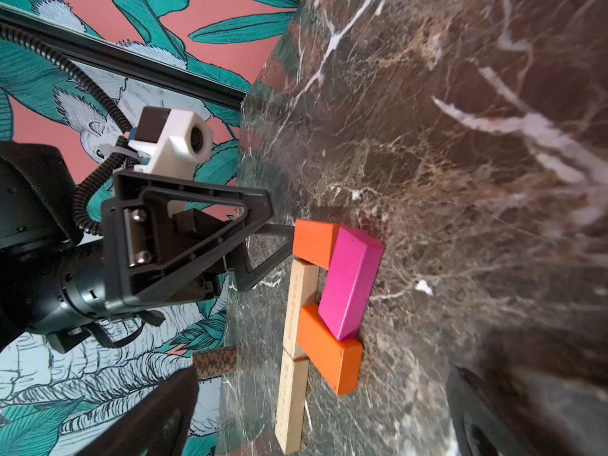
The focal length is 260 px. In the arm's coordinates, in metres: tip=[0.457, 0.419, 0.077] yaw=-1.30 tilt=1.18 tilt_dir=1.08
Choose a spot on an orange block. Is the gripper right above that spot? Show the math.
Orange block: pixel (334, 355)
Going straight down, the gripper lands at: (422, 363)
Error right in the image ≈ -0.053 m
Error up in the image ≈ -0.005 m (as if seen from straight overhead; perspective puts the point's pixel above the landing spot)
Image right, in the arm's axes = (cos(yaw), sin(yaw)) = (cos(-1.30), sin(-1.30)) = (0.267, -0.964)
Image up, in the arm's axes = (-sin(yaw), cos(yaw)) = (0.964, 0.267)
Move = error right × image right + error up × image up = -0.053 × (0.267, -0.964) + (-0.005) × (0.964, 0.267) = (-0.019, 0.050) m
Target = tip + move = (0.457, 0.419) + (-0.019, 0.050) = (0.438, 0.469) m
Length of the move = √((-0.019)² + 0.050²) = 0.053 m
Lined up (within 0.02 m)? 0.053 ≥ 0.02, so no
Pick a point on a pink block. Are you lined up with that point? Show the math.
Pink block: pixel (359, 250)
Going straight down, the gripper lands at: (422, 363)
Error right in the image ≈ -0.023 m
Error up in the image ≈ 0.052 m
Image right, in the arm's axes = (cos(yaw), sin(yaw)) = (cos(-1.30), sin(-1.30)) = (0.267, -0.964)
Image up, in the arm's axes = (-sin(yaw), cos(yaw)) = (0.964, 0.267)
Move = error right × image right + error up × image up = -0.023 × (0.267, -0.964) + 0.052 × (0.964, 0.267) = (0.044, 0.036) m
Target = tip + move = (0.457, 0.419) + (0.044, 0.036) = (0.501, 0.455) m
Length of the move = √(0.044² + 0.036²) = 0.057 m
Lined up (within 0.02 m)? 0.057 ≥ 0.02, so no
